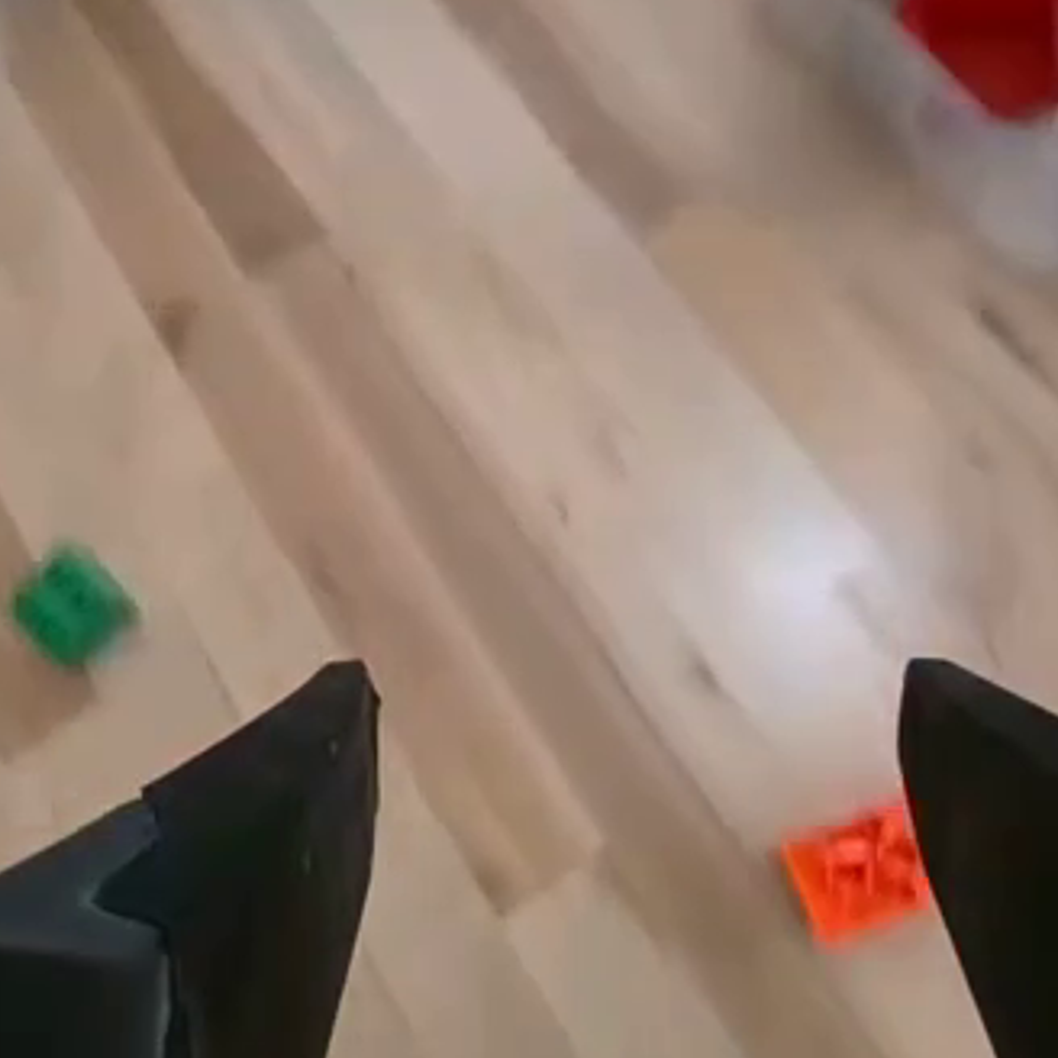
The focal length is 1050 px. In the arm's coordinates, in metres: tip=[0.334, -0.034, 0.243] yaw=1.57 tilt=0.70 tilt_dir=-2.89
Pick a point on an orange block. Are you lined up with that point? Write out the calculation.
Orange block: pixel (869, 872)
Spot straight below the gripper: (725, 827)
Offset right in the picture ≈ 0.041 m
Offset up in the picture ≈ -0.014 m
Picture right, in the arm's axes = (cos(yaw), sin(yaw)) = (cos(1.57), sin(1.57)) = (0.001, 1.000)
Picture up, in the arm's axes = (-sin(yaw), cos(yaw)) = (-1.000, 0.001)
Move = offset right × picture right + offset up × picture up = 0.041 × (0.001, 1.000) + (-0.014) × (-1.000, 0.001) = (0.014, 0.041) m
Target = tip + move = (0.334, -0.034) + (0.014, 0.041) = (0.348, 0.007) m
Distance to move = √(0.014² + 0.041²) = 0.043 m
Lined up (within 0.02 m)? 0.043 ≥ 0.02, so no
